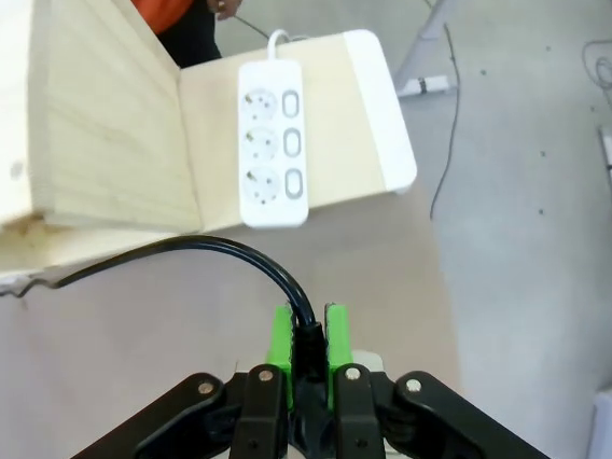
[request] Does the width of the white power strip exceed 13 centimeters?
[A] No
[B] Yes
[reply] A
